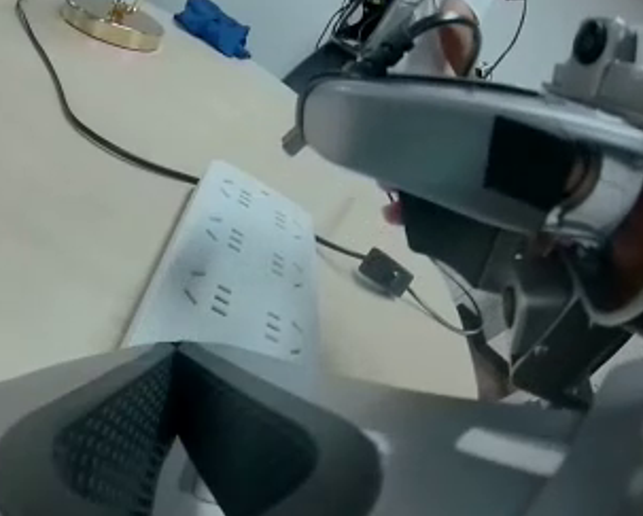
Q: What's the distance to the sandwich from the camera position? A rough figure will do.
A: Sandwich not visible
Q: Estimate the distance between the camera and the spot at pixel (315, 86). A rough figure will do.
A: 96 mm
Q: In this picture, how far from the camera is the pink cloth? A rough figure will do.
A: Pink cloth not visible
